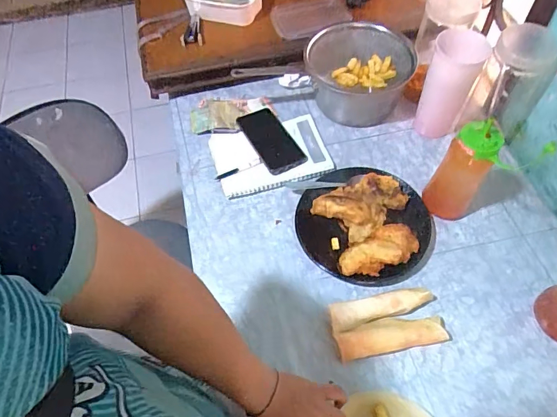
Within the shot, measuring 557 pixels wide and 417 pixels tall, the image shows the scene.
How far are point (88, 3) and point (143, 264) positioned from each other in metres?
2.381

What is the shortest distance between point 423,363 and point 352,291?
5.76 inches

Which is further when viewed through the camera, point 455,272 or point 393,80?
point 393,80

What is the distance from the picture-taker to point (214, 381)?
44.8 cm

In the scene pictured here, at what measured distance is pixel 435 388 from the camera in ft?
1.937

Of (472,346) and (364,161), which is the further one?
(364,161)

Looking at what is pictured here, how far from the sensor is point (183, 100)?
0.916m

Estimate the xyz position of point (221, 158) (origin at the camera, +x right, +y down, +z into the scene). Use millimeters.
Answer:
(-109, -95, 808)

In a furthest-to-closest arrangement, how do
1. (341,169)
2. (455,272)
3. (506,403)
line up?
(341,169)
(455,272)
(506,403)

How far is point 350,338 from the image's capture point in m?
0.610

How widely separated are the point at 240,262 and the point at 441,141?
1.520 feet

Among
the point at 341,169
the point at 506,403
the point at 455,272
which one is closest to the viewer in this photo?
the point at 506,403

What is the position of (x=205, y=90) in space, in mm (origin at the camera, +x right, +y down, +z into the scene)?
(-158, -254, 917)

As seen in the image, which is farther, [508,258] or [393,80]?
[393,80]

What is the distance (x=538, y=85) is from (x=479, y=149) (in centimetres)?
22.0

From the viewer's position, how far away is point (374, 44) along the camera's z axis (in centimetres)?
84.3

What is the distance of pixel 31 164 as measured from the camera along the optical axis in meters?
0.258

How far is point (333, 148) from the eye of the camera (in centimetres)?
81.8

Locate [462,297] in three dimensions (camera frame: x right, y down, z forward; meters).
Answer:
(0.285, 0.137, 0.658)

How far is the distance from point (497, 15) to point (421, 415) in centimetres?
73.4

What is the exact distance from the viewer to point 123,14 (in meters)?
2.199

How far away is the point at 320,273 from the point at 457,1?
532 millimetres

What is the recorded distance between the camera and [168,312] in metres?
0.383
